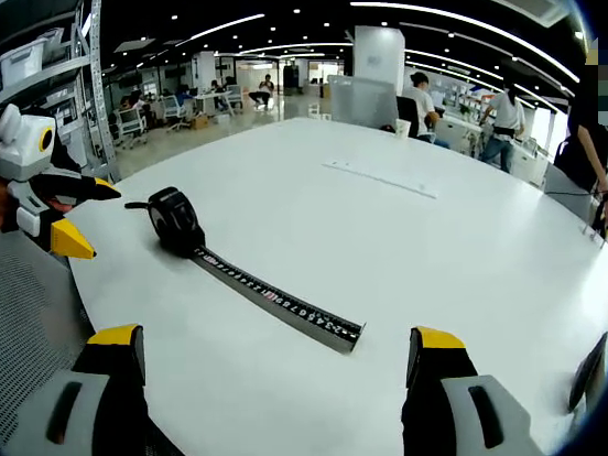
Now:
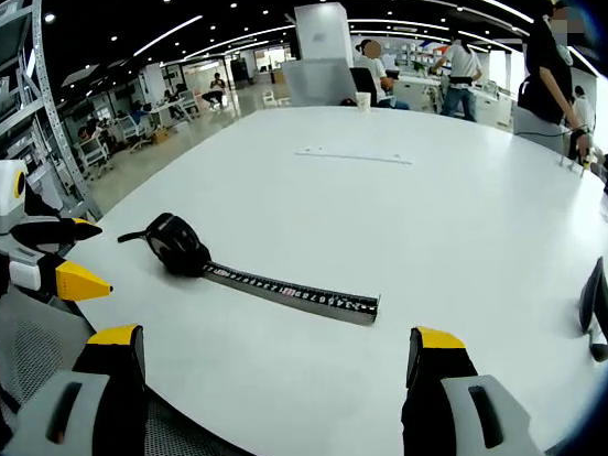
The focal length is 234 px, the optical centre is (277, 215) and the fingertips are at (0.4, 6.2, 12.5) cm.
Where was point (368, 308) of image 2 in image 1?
[349, 334]
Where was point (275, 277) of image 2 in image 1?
[261, 277]
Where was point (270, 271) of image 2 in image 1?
[260, 271]
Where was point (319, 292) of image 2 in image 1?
[302, 304]
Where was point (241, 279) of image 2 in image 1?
[227, 271]
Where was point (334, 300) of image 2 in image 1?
[315, 316]
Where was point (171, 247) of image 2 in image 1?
[167, 221]
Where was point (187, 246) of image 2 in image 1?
[183, 224]
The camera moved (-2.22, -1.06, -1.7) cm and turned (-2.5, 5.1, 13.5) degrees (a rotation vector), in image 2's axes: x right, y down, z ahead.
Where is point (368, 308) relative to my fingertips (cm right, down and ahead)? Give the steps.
Match in image 1: (349, 334)
Lens distortion: significant, but it mostly cancels in the depth
Corrected for the turn = (349, 334) rotated by (2.5, -5.1, -13.5) degrees = (349, 302)
Shift in x = 349 − 368 = -19 px
Pixels from centre = 349 − 277 = 72 px
Depth = (focal length × move right − pixels from centre × move ahead) ÷ shift = (234 × (-2.22) − 72 × (-1.7)) ÷ (-19) = (-519.48 − (-122.4)) ÷ (-19) = -397.08 ÷ (-19) = 20.9 cm
Right of the camera ≈ 9.2 cm
Down from the camera ≈ 9.4 cm
Offset = (right, down, depth) − fingertips = (9.2, 9.4, 20.9) − (0.4, 6.2, 12.5) = (8.8, 3.2, 8.4) cm
Is that point where the fingertips would close? no
